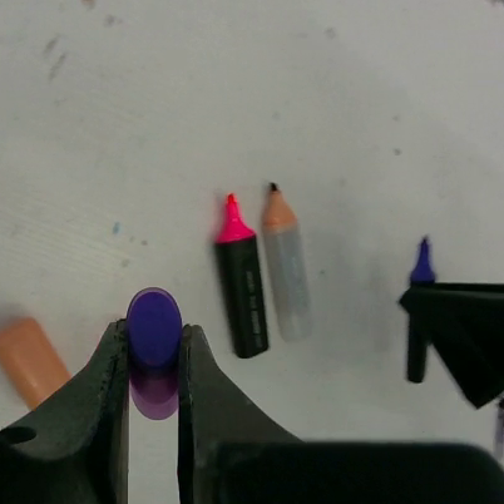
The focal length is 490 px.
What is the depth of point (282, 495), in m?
0.032
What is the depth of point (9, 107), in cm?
22.9
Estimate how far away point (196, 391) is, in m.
0.095
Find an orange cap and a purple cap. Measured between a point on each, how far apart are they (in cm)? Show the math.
Orange cap: pixel (31, 364), depth ≈ 21.9 cm
Purple cap: pixel (152, 319), depth ≈ 13.3 cm
Difference in the image plane ≈ 6.9 cm
Depth difference = 21.9 − 13.3 = 8.6 cm
Distance = √(difference in the image plane² + depth difference²) = √(6.9² + 8.6²) = 11.0 cm
